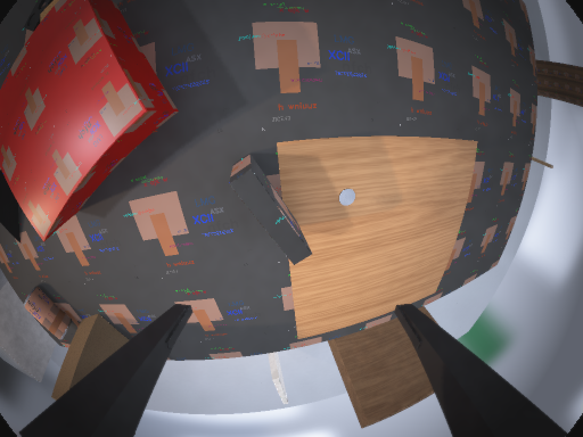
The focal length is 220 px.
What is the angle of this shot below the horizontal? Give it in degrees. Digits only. 61
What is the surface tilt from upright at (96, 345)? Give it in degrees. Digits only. 0
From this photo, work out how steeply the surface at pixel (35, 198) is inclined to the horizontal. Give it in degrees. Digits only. 0
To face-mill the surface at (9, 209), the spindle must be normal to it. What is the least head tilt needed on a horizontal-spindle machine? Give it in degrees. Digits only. 0
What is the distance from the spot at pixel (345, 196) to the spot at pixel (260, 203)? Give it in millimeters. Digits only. 142
